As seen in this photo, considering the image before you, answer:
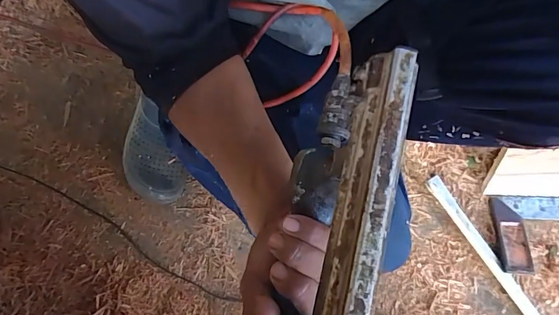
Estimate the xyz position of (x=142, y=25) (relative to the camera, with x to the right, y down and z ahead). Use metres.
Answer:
(-0.105, -0.100, 0.285)

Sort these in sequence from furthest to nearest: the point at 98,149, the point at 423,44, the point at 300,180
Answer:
the point at 98,149, the point at 423,44, the point at 300,180

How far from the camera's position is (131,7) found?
0.274 metres

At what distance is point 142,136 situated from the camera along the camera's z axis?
0.579m

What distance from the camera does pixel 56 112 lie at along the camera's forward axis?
0.643m

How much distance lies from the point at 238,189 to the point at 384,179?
0.188m

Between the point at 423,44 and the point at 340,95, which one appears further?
the point at 423,44

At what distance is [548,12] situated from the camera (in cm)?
33.6

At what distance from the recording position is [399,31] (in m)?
0.398

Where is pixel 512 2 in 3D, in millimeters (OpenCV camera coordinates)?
(196, -131, 357)

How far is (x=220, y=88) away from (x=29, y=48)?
54.1 centimetres

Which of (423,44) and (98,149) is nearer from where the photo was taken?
(423,44)

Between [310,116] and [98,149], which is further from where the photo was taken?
[98,149]

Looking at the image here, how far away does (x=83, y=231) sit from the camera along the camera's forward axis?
0.585 meters

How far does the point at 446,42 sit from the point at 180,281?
1.546 feet

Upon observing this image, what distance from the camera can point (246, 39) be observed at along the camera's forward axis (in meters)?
0.410

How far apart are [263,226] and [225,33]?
0.207 metres

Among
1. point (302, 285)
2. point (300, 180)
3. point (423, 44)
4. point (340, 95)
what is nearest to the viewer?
point (302, 285)

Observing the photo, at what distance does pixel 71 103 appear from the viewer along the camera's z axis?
653 millimetres

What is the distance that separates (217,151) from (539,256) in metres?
0.582

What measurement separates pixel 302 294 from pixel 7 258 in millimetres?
535

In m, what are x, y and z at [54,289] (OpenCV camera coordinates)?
(-0.343, 0.201, 0.536)

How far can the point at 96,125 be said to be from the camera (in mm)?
645
